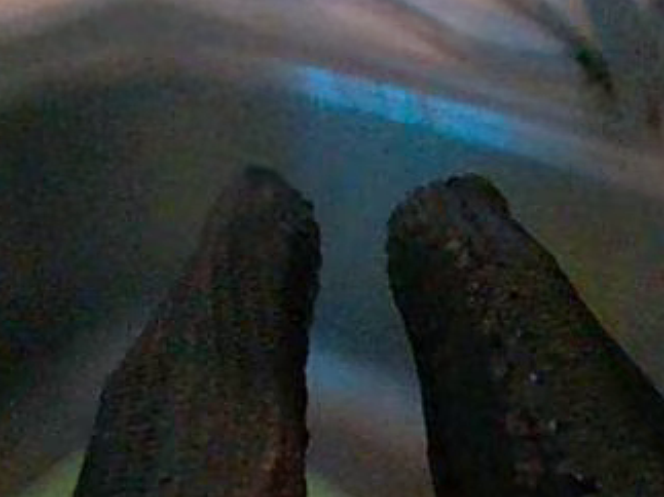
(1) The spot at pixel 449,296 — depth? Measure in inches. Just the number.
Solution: 3.3
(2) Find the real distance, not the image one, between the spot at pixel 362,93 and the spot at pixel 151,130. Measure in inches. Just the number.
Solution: 4.0
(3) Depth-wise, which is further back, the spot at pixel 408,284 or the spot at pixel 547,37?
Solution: spot at pixel 547,37
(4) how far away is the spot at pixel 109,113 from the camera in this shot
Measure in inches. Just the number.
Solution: 14.2
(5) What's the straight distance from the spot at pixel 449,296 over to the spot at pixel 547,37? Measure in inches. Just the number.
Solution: 14.9
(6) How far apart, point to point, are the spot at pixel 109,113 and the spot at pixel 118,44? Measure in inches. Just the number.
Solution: 1.5
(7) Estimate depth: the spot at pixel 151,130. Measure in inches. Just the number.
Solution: 14.8
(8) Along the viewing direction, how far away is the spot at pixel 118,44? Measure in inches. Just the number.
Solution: 14.8
